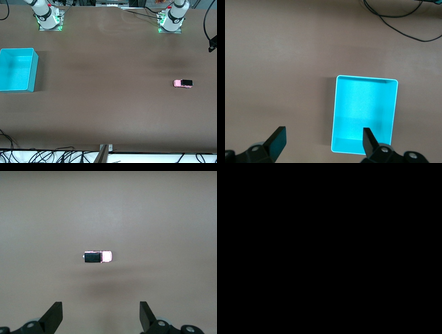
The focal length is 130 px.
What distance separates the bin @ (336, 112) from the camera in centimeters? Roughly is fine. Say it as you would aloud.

Sixty-two centimetres.

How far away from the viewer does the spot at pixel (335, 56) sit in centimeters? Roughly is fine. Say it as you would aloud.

Sixty centimetres.

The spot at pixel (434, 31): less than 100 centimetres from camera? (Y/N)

Y.

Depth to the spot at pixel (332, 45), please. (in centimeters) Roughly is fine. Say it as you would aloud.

Sixty centimetres.

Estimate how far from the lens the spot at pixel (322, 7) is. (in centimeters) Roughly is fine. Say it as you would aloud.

Fifty-nine centimetres.

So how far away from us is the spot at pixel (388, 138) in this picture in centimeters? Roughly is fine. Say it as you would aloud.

Fifty-six centimetres.

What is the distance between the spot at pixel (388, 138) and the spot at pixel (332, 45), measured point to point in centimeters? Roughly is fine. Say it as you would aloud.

Forty-seven centimetres.

